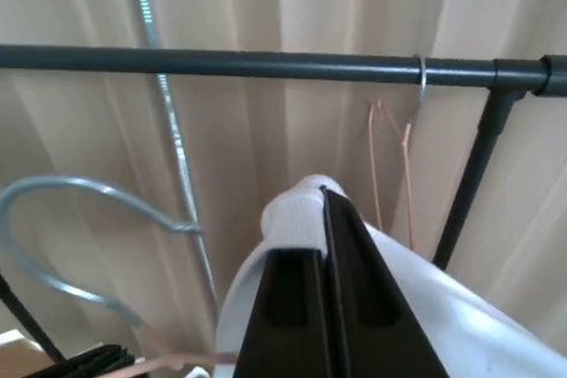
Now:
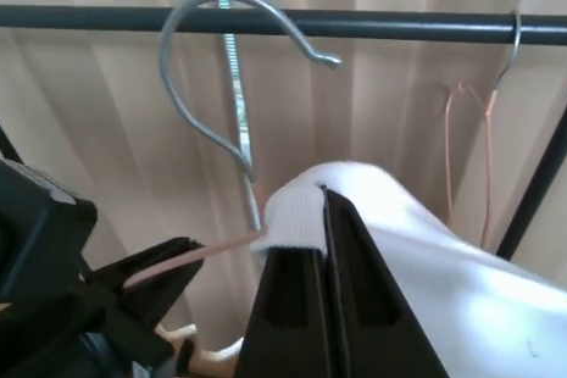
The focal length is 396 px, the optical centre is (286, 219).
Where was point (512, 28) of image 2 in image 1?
[418, 70]
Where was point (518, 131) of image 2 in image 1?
[444, 154]
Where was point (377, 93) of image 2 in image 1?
[310, 122]
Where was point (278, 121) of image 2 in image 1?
[216, 151]
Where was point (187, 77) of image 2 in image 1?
[118, 111]
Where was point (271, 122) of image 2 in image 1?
[209, 152]
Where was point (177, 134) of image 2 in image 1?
[112, 167]
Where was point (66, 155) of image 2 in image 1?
out of view
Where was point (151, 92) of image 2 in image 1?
[82, 125]
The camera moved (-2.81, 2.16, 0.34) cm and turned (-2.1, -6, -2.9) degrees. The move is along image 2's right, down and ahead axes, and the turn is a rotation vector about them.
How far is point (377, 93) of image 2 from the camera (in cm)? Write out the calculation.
In image 1: (310, 122)
Lens distortion: small
Without the rotation = (310, 122) rotated by (2.1, 6, 2.9) degrees = (358, 108)
Shift in x = 358 - 377 = -19 px
Pixels from centre = 358 - 286 = 72 px
Depth = (focal length * move right - pixels from centre * move ahead) / shift = (396 * (-2.81) - 72 * 0.34) / (-19) = (-1112.76 - 24.48) / (-19) = -1137.24 / (-19) = 59.9 cm
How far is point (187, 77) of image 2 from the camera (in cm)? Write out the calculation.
In image 1: (118, 111)
Lens distortion: small
Without the rotation = (118, 111) rotated by (2.1, 6, 2.9) degrees = (169, 92)
Shift in x = 169 - 187 = -18 px
Pixels from centre = 169 - 286 = -117 px
Depth = (focal length * move right - pixels from centre * move ahead) / shift = (396 * (-2.81) - (-117) * 0.34) / (-18) = (-1112.76 - (-39.78)) / (-18) = -1072.98 / (-18) = 59.6 cm
